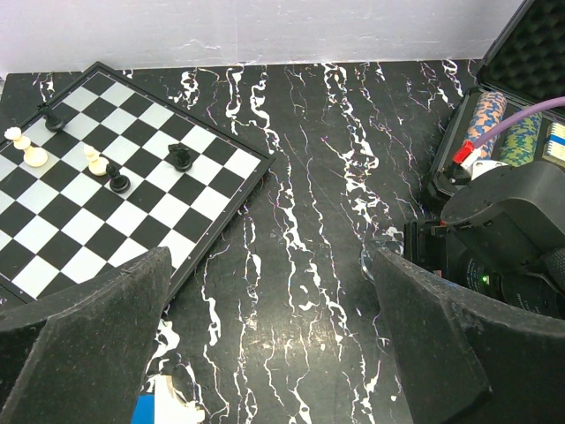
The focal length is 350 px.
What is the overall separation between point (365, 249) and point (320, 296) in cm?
8.7

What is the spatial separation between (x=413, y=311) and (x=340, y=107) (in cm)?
48.3

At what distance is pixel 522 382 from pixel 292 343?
34.4 cm

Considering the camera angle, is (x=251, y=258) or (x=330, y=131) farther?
(x=330, y=131)

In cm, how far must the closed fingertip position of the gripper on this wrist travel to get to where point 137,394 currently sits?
7.0

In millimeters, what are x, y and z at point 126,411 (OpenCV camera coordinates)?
(-47, 62, 108)

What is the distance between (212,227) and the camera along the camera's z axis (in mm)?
417

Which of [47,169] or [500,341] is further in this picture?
[47,169]

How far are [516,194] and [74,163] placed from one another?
46.9cm

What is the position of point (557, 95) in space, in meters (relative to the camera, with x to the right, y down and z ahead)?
(0.406, -0.171, 0.492)

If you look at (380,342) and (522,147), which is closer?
(380,342)

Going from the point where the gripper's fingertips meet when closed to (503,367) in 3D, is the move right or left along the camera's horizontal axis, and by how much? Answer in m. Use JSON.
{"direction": "right", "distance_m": 0.046}

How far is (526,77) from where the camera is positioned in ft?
1.616

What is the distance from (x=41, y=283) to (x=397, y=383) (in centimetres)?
40.5

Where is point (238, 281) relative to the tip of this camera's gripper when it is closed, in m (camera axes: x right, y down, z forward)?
(-0.042, 0.061, 0.262)

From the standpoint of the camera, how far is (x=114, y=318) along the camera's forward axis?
0.099 metres

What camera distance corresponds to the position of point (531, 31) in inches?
17.75

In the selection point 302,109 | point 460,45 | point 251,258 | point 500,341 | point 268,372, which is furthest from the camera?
point 460,45

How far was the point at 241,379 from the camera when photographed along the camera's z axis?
0.366 meters

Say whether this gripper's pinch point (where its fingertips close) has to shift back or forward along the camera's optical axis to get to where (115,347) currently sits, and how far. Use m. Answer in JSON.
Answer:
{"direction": "back", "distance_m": 0.050}

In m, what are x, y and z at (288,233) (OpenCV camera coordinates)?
(0.016, 0.024, 0.444)

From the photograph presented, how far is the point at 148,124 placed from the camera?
476 mm

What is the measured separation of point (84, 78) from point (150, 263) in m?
0.495

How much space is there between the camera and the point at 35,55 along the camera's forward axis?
1.658 ft

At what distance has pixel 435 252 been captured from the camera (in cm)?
33.2

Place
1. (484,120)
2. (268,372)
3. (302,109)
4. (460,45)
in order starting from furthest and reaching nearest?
(460,45) > (302,109) > (484,120) > (268,372)

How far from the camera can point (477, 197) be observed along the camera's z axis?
22.8cm
